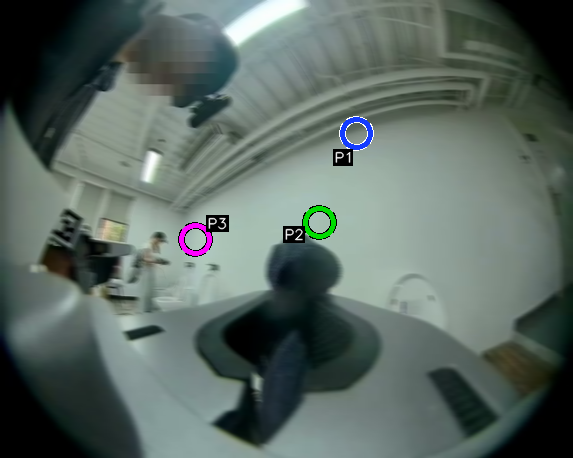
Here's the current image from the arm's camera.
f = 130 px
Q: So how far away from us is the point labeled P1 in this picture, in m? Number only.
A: 1.19
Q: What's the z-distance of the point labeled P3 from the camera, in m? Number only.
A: 2.61
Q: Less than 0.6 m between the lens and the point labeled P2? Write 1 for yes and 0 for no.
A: 0
